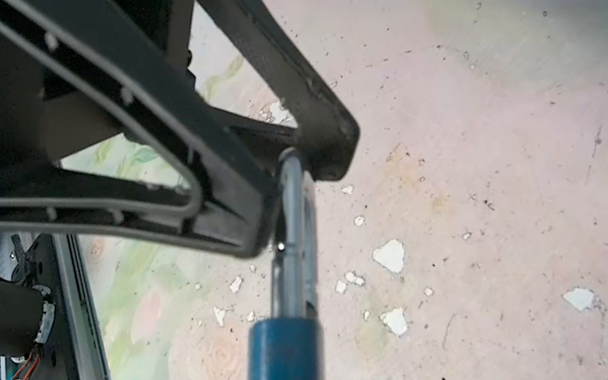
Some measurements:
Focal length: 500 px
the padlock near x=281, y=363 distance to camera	3 inches
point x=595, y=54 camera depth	11 inches
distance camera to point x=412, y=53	14 inches
